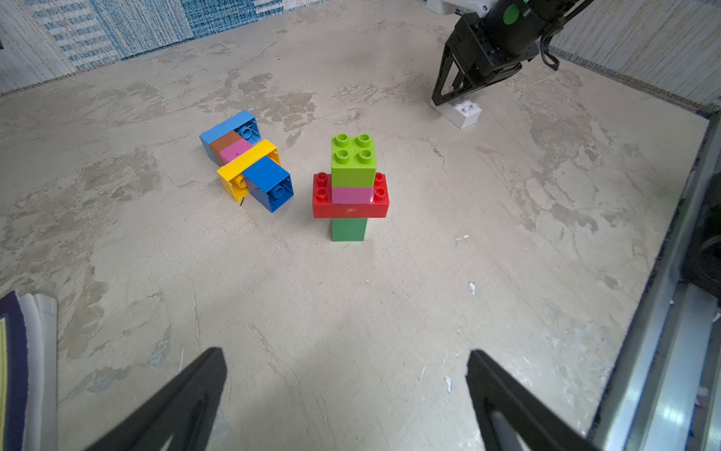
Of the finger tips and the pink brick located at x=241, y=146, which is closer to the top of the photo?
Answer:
the pink brick located at x=241, y=146
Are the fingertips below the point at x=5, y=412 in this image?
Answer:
no
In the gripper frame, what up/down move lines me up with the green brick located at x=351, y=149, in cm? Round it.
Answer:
5 cm up
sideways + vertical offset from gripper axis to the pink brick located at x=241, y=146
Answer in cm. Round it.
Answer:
11 cm left / 3 cm up
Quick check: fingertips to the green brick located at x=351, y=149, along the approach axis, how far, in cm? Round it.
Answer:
approx. 12 cm
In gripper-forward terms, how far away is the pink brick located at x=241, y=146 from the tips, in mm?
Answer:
approx. 211 mm
